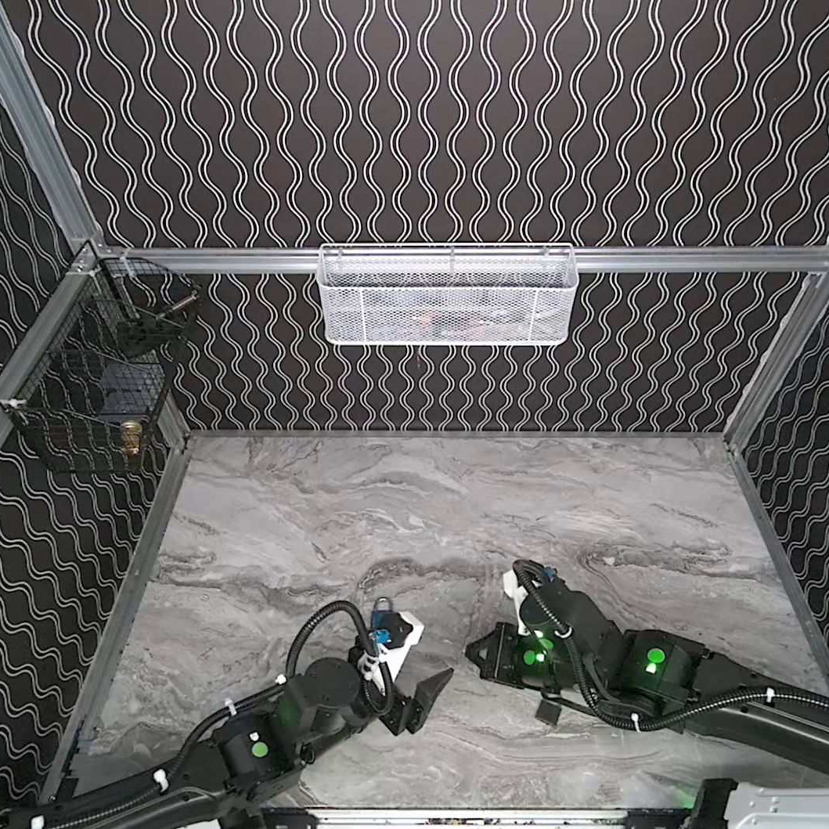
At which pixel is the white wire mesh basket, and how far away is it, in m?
(409, 286), 0.605 m
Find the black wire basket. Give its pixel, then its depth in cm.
(109, 348), 101.2 cm
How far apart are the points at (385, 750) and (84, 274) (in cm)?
84.5
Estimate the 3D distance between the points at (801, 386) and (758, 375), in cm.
9.4
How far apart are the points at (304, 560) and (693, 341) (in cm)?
81.9
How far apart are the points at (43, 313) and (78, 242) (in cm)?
14.4
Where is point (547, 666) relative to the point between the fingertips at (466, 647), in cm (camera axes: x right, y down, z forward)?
7.6, -1.4, -13.0
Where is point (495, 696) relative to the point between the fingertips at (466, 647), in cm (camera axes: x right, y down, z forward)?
5.2, 10.8, 13.6
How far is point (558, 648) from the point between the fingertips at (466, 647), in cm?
20.8
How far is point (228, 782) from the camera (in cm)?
55.1
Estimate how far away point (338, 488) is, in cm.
113.4
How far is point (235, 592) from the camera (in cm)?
99.3
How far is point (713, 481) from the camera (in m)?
1.15
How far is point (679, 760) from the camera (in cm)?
82.8
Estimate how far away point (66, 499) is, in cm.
88.6
